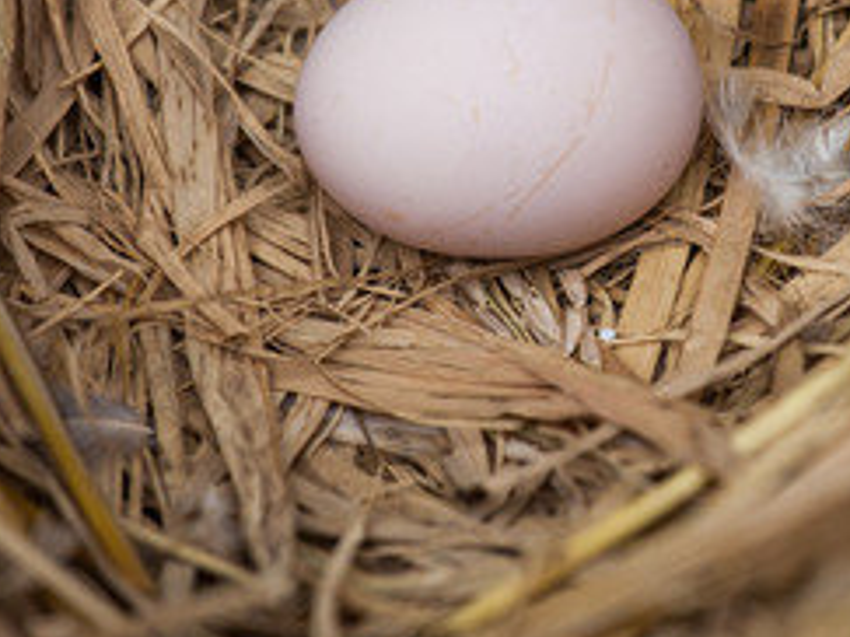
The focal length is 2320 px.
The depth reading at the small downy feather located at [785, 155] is 12.8 inches.
